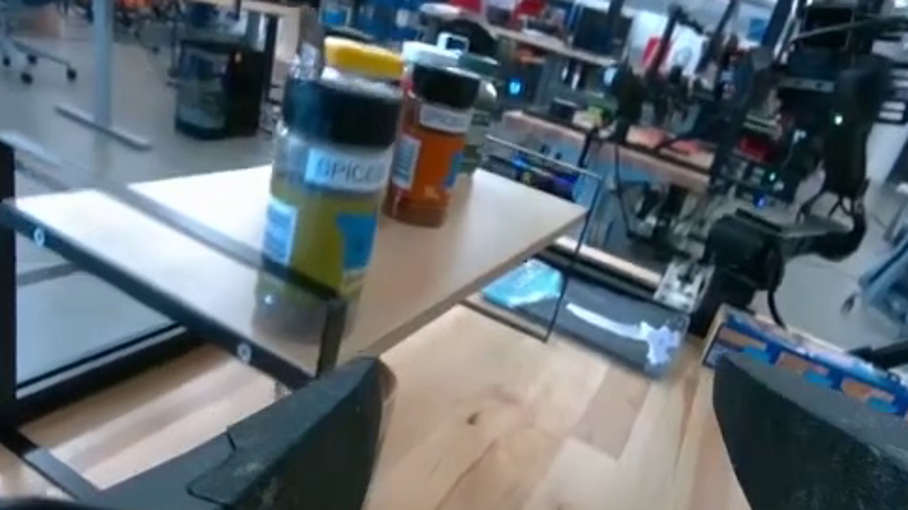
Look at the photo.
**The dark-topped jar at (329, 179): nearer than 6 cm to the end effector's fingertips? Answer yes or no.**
No.

